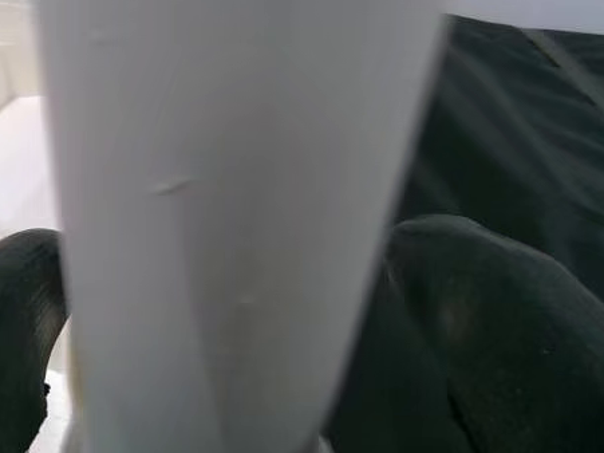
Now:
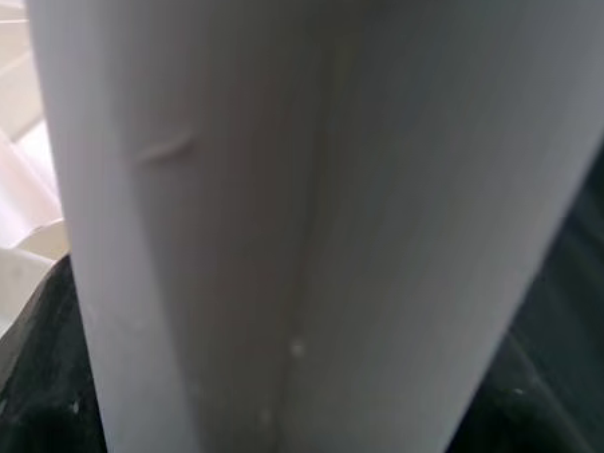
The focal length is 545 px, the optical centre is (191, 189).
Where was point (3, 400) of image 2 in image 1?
on the gripper
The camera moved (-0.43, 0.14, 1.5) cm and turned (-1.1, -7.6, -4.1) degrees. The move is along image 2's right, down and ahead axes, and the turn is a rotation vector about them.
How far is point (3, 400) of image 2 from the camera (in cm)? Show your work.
Match in image 1: it moves with the camera, so can't triangulate
Estimated depth ≈ 5.8 cm
